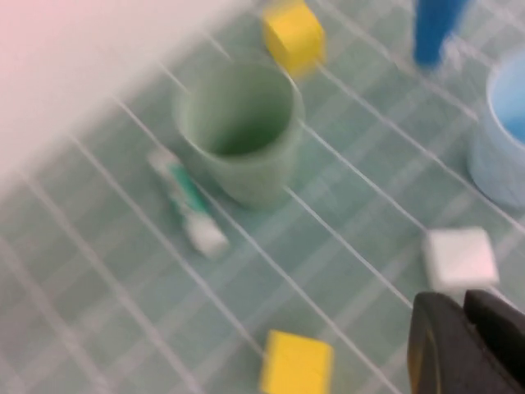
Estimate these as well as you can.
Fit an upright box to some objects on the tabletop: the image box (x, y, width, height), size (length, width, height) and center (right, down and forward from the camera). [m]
- white and green marker: [148, 148, 80, 110]; [0.109, 0.023, 0.020]; [-0.060, 0.001, 0.389] m
- green cup: [176, 62, 128, 146]; [0.077, 0.075, 0.094]; [-0.008, -0.036, 0.360] m

